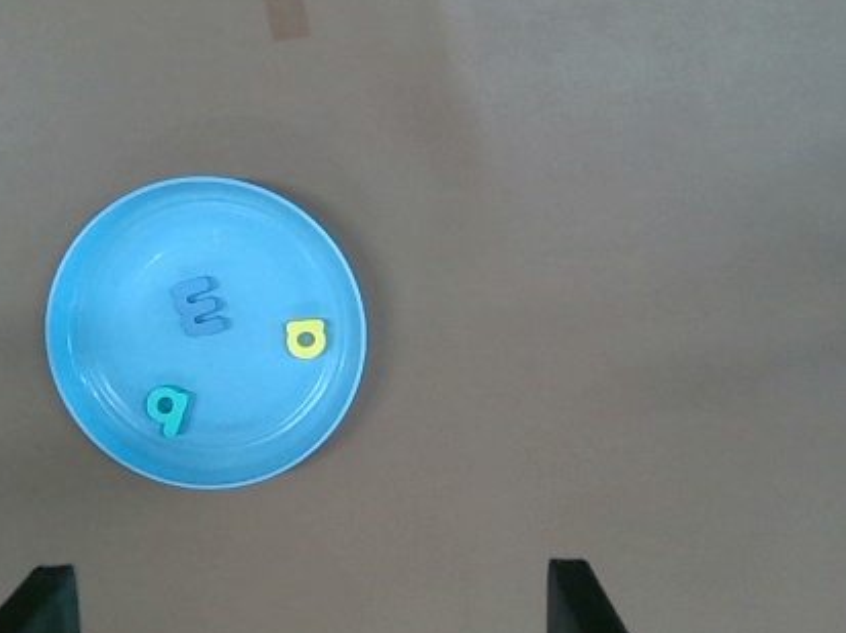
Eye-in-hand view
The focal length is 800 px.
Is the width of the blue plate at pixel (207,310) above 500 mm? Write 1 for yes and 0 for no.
0
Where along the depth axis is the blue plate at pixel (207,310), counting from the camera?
Its depth is about 50.7 cm.
